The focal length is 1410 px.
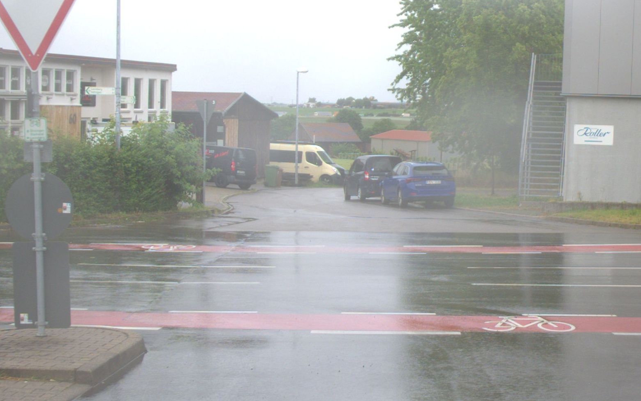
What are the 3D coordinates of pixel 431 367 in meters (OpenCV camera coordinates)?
(0.93, 1.39, 11.82)

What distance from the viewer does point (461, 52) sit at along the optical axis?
74.4 m

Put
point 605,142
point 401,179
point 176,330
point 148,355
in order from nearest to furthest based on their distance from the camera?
point 148,355, point 176,330, point 605,142, point 401,179

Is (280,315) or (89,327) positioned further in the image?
(280,315)

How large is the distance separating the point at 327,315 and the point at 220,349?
392 centimetres

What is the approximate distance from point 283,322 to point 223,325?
2.38 ft

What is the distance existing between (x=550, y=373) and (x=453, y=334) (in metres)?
2.98

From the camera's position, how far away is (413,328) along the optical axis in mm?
14813

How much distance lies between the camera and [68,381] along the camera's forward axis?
10.4 metres

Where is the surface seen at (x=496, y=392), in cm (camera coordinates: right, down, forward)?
(127, 138, 1016)

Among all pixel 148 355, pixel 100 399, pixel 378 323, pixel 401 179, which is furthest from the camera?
pixel 401 179

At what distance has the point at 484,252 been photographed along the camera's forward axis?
25332 mm

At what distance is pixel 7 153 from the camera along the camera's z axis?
1270 inches

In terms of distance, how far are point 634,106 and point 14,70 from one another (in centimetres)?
2423

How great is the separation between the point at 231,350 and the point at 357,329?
9.26ft

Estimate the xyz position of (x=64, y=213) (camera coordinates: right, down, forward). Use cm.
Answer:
(-601, 31, 3320)

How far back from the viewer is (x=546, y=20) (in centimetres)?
7042

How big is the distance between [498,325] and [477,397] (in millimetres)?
5212

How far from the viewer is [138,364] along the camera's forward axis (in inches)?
460

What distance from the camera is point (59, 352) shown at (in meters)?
11.6

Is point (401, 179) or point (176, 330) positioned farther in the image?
point (401, 179)

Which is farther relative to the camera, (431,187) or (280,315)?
(431,187)

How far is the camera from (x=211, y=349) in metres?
12.2
